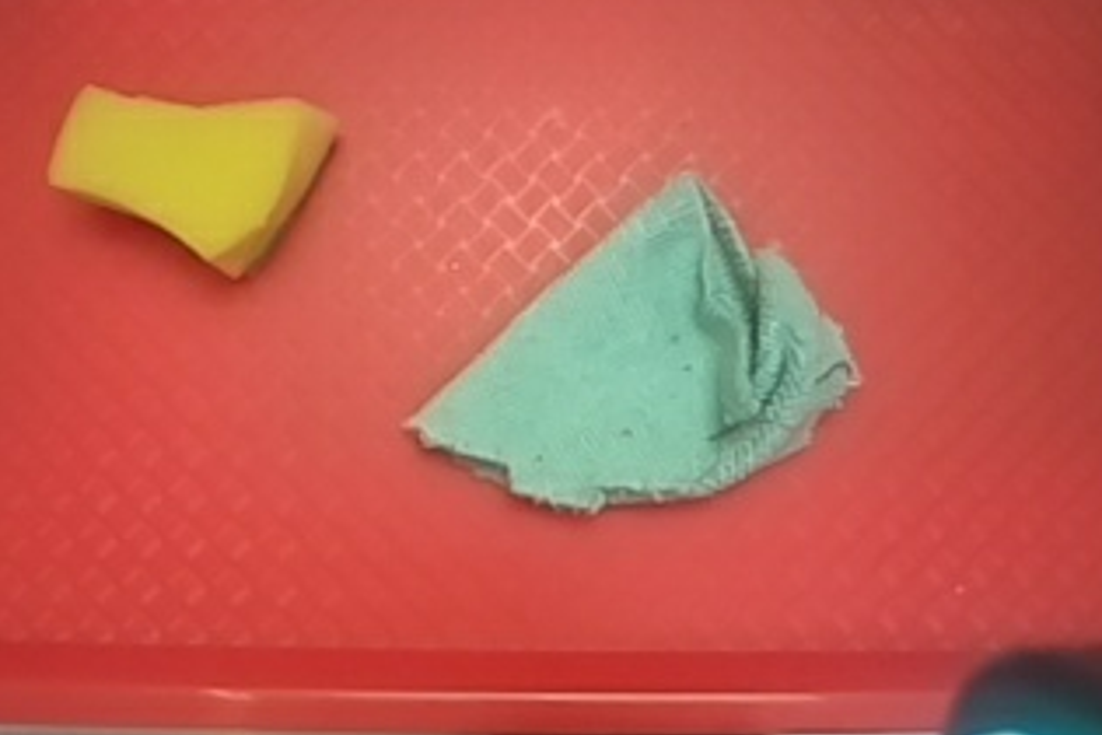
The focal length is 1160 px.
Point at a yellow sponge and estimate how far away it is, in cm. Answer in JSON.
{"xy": [194, 169], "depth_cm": 26.6}
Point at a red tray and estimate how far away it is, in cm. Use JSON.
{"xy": [512, 677], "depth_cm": 28.1}
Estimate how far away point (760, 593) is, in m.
0.290
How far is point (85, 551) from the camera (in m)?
0.287
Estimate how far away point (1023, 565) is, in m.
0.292
